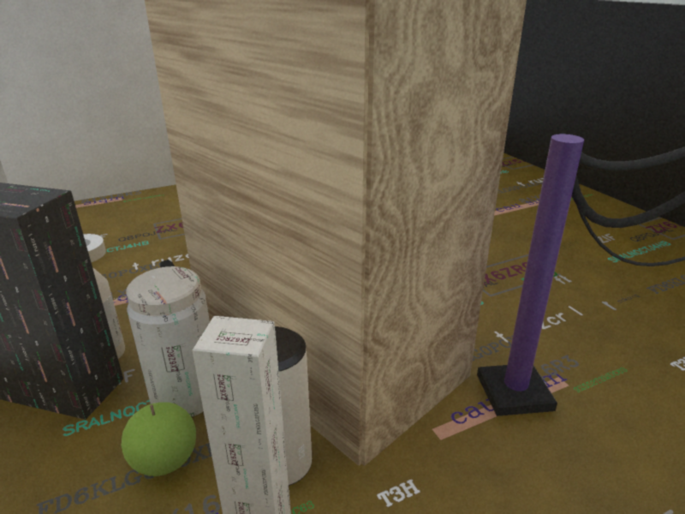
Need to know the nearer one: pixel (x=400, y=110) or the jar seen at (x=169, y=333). Pixel (x=400, y=110)
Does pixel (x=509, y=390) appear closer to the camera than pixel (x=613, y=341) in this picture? Yep
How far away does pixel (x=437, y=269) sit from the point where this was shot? About 42.6 cm
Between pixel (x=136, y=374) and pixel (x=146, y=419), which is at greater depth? Pixel (x=136, y=374)
